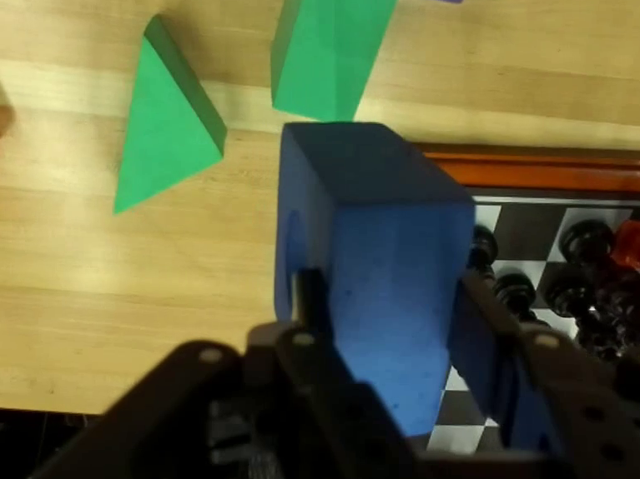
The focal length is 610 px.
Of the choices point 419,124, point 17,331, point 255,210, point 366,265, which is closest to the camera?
point 366,265

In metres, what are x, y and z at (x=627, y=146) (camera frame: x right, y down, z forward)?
(0.180, -0.055, 0.373)

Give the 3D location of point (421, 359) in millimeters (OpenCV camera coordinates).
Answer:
(27, 33, 167)

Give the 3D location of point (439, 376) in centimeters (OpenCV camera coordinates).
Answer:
(3.2, 3.8, 17.0)

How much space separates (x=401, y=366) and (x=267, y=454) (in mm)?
58

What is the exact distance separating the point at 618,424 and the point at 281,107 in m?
0.20

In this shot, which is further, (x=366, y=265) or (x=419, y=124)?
(x=419, y=124)

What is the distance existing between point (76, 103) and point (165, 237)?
9.9 centimetres

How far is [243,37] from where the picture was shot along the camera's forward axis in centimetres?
32.0

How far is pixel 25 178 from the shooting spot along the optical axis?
0.36m

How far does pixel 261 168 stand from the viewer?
1.194 feet

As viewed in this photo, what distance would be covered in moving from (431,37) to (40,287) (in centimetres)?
29.4

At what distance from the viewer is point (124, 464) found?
86mm

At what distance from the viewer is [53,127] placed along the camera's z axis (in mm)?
339

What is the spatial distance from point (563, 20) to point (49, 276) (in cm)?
34.4

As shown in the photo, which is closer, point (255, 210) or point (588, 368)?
point (588, 368)

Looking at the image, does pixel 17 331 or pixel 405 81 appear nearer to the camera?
pixel 405 81

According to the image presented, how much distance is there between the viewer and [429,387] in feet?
0.56

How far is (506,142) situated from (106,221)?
247 mm

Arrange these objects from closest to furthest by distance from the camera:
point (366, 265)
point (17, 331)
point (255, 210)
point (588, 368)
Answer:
point (588, 368)
point (366, 265)
point (255, 210)
point (17, 331)

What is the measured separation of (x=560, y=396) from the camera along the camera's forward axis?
10.3cm

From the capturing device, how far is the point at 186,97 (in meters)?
0.30

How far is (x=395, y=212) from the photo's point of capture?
0.485ft
